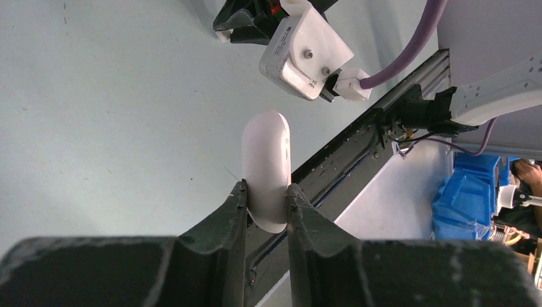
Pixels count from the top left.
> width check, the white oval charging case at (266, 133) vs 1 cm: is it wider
Yep
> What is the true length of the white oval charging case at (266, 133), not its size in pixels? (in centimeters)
6.1
